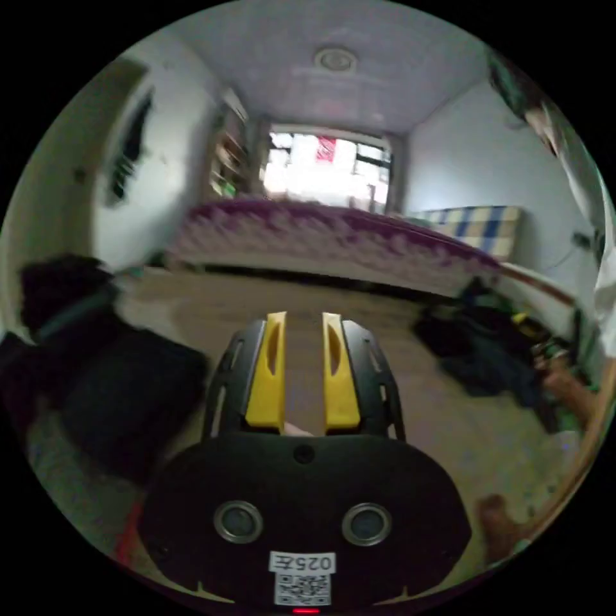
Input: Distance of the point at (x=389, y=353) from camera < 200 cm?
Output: Yes.
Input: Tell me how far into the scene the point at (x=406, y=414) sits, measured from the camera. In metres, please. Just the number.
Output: 0.682
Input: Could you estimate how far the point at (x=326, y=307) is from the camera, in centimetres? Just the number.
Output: 141.8
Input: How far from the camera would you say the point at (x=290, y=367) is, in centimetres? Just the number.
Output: 86.9
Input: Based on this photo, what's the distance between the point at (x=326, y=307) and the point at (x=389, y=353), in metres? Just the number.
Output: 0.604
